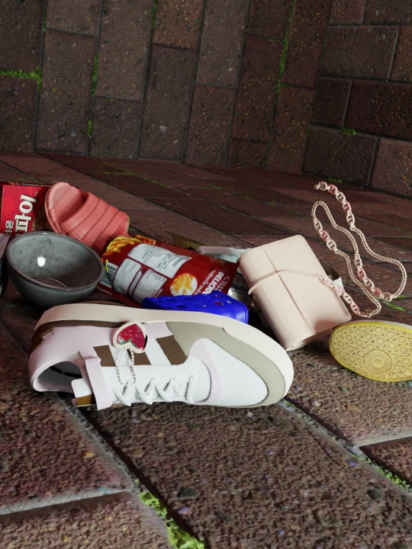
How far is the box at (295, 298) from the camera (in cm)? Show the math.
Edges: (250, 292), (346, 292)
Real span across the line of sight ≈ 16.0 cm
Apparent span = 346 − 250 = 96 px
Focal length ≈ 700 px
Depth = focal length × real span / apparent span = 700 × 16.0 / 96 = 116.7 cm
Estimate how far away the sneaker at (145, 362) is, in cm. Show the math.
Edges: (30, 351), (294, 371)
Real span across the line of sight ≈ 28.3 cm
Apparent span = √((294 − 30)² + (371 − 351)²) = 265 px
Depth = focal length × real span / apparent span = 700 × 28.3 / 265 = 74.8 cm
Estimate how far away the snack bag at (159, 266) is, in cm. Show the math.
Edges: (101, 256), (228, 291)
Real span across the line of sight ≈ 19.5 cm
Apparent span = √((228 − 101)² + (291 − 256)²) = 132 px
Depth = focal length × real span / apparent span = 700 × 19.5 / 132 = 103.4 cm
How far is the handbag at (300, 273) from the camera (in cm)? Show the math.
Edges: (286, 350), (396, 259)
Real span across the line of sight ≈ 20.0 cm
Apparent span = √((396 − 286)² + (350 − 259)²) = 143 px
Depth = focal length × real span / apparent span = 700 × 20.0 / 143 = 97.9 cm
